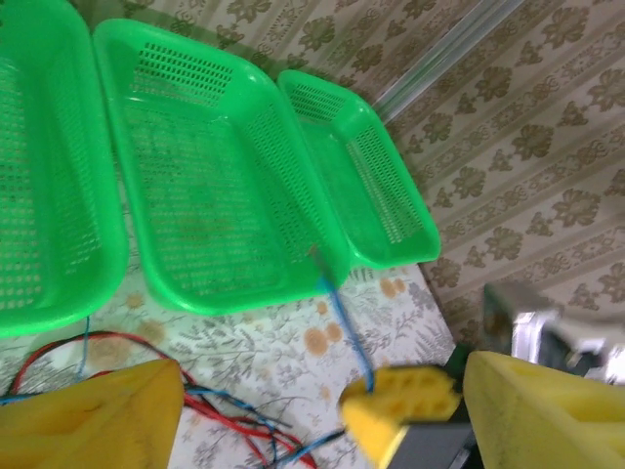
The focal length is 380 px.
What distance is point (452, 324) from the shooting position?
0.806 m

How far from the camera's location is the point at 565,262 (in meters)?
0.658

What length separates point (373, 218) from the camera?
2.492 feet

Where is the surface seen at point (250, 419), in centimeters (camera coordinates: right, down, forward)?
(-7.1, 19.9, 40.9)

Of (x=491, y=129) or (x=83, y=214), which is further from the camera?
(x=491, y=129)

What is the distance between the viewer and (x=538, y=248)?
68.7 centimetres

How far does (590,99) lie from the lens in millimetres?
627

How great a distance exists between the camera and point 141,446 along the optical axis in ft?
0.237

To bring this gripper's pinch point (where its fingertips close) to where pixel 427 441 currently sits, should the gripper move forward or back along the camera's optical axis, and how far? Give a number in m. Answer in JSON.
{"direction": "forward", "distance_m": 0.101}

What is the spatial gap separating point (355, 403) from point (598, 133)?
658mm

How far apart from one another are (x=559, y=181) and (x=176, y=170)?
0.633 m

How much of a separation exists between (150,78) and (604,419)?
1.896 feet

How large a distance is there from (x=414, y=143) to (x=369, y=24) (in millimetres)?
283

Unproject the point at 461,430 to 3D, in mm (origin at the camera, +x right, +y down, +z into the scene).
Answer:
(74, 100, 193)

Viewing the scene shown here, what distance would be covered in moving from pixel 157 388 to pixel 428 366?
0.194 meters

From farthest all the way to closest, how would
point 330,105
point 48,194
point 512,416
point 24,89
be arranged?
1. point 330,105
2. point 24,89
3. point 48,194
4. point 512,416

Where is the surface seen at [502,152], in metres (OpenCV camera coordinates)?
(0.359, -0.158, 0.727)

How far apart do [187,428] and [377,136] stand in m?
0.611

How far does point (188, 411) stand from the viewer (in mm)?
375

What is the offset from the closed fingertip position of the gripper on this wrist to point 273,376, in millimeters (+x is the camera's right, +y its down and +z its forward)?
(-52, 136, 362)

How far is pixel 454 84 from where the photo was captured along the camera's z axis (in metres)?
0.788

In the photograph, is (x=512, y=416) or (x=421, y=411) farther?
(x=421, y=411)

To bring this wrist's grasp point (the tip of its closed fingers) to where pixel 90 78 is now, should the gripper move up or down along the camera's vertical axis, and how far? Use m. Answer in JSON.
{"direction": "up", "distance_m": 0.189}

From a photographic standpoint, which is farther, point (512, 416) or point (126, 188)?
point (126, 188)

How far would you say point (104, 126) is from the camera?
0.355m

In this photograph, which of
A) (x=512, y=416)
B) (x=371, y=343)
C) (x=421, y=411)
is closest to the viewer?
(x=512, y=416)

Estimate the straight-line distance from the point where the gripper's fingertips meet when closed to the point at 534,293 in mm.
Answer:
163
